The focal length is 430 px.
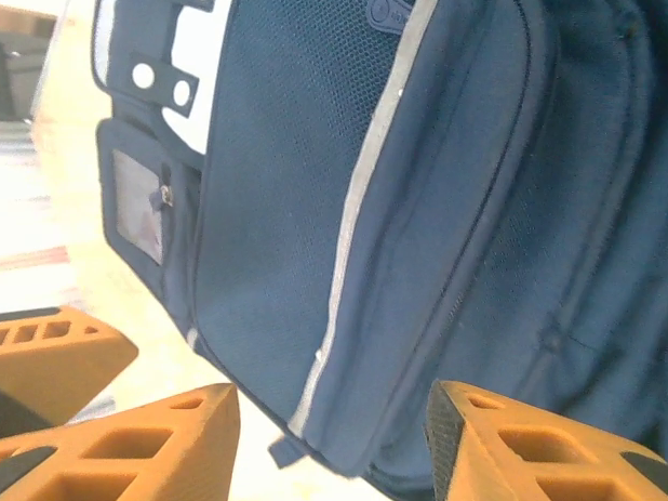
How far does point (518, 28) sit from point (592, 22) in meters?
0.022

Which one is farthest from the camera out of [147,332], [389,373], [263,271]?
[147,332]

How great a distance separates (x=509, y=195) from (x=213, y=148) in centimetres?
15.3

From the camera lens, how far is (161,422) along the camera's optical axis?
0.072 meters

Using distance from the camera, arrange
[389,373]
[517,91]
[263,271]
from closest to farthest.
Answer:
[517,91] → [389,373] → [263,271]

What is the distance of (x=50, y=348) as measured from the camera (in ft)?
0.575

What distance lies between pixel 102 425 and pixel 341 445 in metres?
0.159

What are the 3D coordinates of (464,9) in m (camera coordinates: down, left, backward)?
(-0.077, -0.041, -0.134)

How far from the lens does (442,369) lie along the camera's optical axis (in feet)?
0.591

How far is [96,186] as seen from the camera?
0.618 metres

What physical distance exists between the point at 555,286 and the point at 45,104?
0.829 m

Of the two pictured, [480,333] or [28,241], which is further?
[28,241]

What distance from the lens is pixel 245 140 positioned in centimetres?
21.1

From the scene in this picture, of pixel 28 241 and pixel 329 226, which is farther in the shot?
pixel 28 241

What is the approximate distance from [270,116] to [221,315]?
0.413 ft

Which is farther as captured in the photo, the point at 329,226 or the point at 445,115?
the point at 329,226

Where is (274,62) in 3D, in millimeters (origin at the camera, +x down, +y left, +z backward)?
(-83, 27, -188)

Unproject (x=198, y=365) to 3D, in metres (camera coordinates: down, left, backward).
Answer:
(0.136, 0.161, -0.504)

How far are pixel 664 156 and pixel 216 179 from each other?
194mm

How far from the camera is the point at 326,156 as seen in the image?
0.609ft

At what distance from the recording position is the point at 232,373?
0.264m

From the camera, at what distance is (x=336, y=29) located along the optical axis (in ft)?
0.548

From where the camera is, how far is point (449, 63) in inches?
5.53
